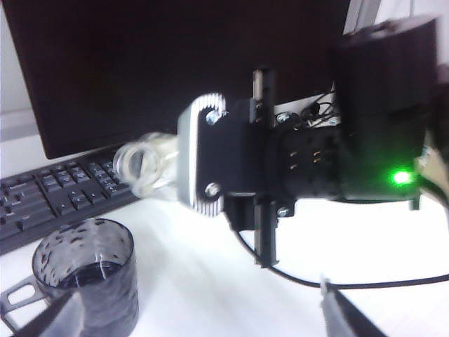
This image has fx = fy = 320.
The along-axis distance from the fingertips to the black keyboard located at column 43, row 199 works out to 27.6cm.
Projected onto the approach axis, the distance from the fingertips to the cup located at column 86, row 260 comes to 16.3cm.
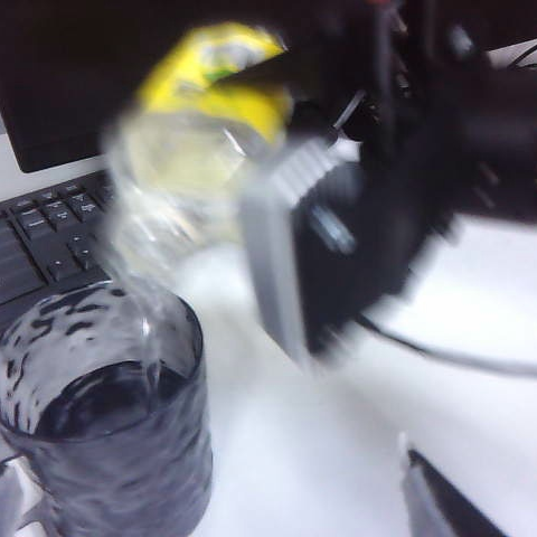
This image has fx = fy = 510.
The along-axis distance from the fingertips to the cup works out to 11.5cm.
